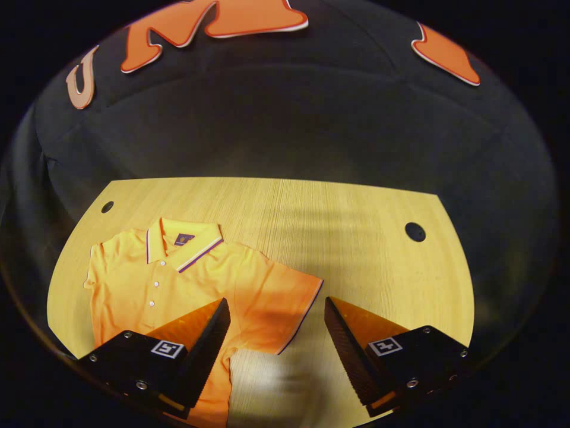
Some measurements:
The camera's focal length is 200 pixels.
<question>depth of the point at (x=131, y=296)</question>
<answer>216 mm</answer>
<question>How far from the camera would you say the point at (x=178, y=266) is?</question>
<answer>283 mm</answer>
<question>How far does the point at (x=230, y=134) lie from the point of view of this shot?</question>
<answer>346 mm</answer>
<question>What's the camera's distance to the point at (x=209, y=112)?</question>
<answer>296 mm</answer>
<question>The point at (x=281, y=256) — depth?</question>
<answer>304 mm</answer>
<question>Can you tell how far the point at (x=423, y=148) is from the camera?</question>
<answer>289 mm</answer>
